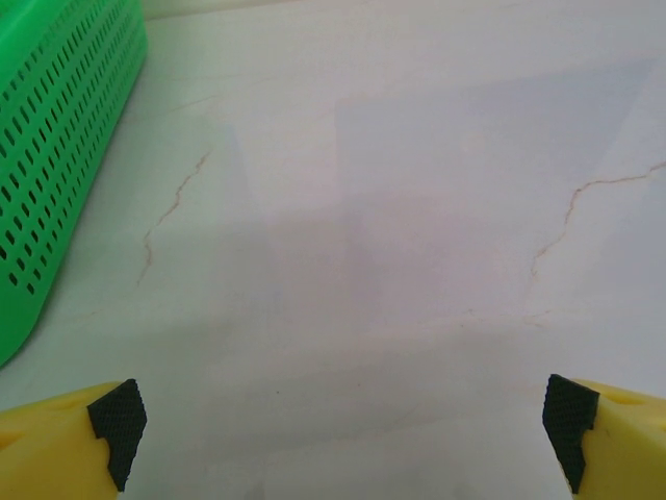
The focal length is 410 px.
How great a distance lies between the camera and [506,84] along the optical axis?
27.1 centimetres

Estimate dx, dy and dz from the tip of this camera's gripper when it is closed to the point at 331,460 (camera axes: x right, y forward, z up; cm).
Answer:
(-0.2, 4.2, -3.6)

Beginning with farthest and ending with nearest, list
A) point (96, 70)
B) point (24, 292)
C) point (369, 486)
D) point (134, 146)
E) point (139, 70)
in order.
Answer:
point (139, 70), point (134, 146), point (96, 70), point (24, 292), point (369, 486)

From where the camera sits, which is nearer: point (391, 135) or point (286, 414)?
point (286, 414)

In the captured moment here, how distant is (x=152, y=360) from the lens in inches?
6.44

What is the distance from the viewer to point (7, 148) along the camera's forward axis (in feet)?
0.506

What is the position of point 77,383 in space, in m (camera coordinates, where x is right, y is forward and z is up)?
(-0.101, 0.160, -0.053)

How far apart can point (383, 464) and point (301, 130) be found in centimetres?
19.1

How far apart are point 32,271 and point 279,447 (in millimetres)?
128

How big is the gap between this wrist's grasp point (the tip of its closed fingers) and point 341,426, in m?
0.056

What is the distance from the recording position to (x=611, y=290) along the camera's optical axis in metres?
0.169

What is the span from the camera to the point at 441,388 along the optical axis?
0.149 m

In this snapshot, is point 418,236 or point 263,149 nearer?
point 418,236

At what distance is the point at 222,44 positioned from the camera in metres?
0.339

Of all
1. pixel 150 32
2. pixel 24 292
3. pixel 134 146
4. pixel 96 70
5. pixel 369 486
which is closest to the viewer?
pixel 369 486

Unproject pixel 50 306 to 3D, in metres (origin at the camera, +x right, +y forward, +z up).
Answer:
(-0.128, 0.184, -0.026)

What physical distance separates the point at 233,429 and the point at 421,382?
70 millimetres

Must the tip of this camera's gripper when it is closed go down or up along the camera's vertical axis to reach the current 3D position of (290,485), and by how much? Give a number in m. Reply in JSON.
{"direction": "down", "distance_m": 0.042}

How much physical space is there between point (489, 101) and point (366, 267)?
153mm

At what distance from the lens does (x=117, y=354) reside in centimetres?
16.6

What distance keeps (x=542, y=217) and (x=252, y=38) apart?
10.85 inches

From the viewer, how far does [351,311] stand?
0.171 metres

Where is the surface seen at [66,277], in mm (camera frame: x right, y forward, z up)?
(-128, 194, -13)

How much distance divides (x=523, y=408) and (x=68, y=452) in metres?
0.135

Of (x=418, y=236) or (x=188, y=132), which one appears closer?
(x=418, y=236)

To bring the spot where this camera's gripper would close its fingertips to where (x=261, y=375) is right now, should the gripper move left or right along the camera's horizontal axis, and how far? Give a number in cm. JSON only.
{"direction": "left", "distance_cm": 2.9}

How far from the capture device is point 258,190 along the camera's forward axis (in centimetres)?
22.3
